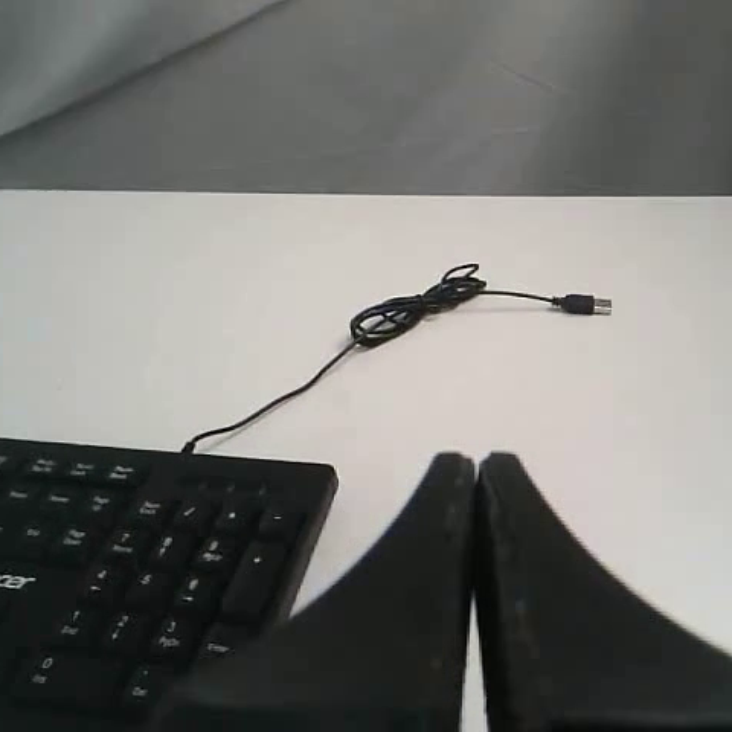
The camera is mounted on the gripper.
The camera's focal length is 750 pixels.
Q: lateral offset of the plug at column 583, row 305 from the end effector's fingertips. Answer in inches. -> Probably 3.1 inches to the right.
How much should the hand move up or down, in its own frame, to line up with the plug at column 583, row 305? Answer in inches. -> You'd move 3.1 inches down.
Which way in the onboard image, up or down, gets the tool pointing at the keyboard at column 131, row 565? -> The answer is down.
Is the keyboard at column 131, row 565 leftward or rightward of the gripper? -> The keyboard at column 131, row 565? left.
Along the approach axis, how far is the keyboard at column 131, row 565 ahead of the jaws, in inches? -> About 5.7 inches.
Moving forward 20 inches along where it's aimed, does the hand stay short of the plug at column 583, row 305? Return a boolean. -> false
